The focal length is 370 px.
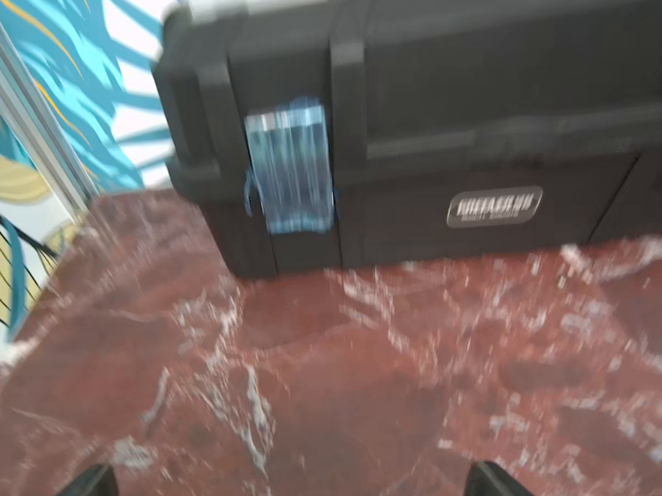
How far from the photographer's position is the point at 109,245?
35.6 centimetres

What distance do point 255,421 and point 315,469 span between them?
47 mm

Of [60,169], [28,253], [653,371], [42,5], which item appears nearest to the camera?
[653,371]

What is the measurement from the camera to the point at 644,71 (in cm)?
21.4

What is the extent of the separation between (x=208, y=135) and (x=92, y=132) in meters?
0.305

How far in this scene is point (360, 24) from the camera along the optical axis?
192mm

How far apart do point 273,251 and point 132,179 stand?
29.3cm

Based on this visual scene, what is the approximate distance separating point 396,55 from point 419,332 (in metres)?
0.167

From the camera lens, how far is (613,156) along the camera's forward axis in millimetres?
243

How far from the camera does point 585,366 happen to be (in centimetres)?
24.5

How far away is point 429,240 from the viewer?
0.287 metres

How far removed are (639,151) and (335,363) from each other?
0.711 feet

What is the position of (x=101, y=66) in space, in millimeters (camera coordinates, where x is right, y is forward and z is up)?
(-244, 373, 179)

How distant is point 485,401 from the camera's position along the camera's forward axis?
0.232m

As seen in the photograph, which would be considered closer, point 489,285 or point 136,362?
point 136,362

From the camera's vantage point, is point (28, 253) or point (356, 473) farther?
point (28, 253)

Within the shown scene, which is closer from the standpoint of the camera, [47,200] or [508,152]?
[508,152]

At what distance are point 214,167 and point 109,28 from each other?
25.7cm

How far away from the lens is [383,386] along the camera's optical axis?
0.241 metres

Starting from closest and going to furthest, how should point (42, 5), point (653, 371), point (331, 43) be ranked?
point (331, 43)
point (653, 371)
point (42, 5)

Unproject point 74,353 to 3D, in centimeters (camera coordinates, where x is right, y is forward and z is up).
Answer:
(-20.7, 27.1, -8.0)

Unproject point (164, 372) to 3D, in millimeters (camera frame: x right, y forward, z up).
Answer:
(-123, 255, -86)

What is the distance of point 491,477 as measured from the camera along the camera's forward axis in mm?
86
